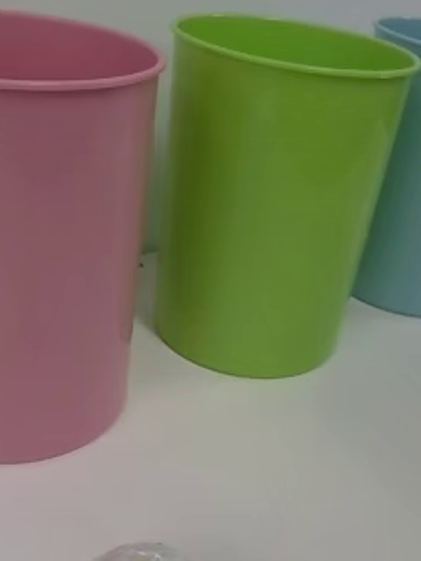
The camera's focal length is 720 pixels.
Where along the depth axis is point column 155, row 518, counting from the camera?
389 millimeters from the camera.

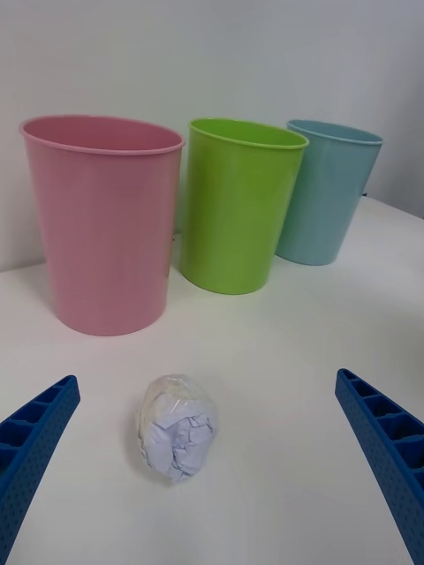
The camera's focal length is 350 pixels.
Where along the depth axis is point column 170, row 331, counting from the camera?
445 millimeters from the camera.

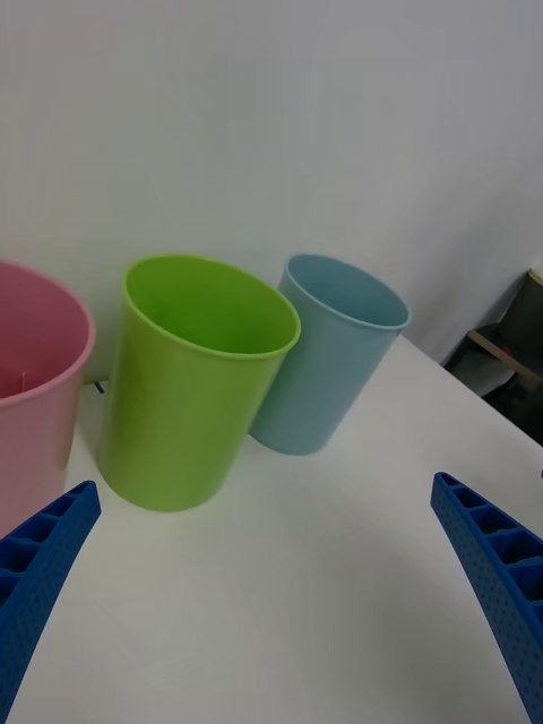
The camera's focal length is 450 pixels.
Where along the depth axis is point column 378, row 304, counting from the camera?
595 millimeters from the camera.

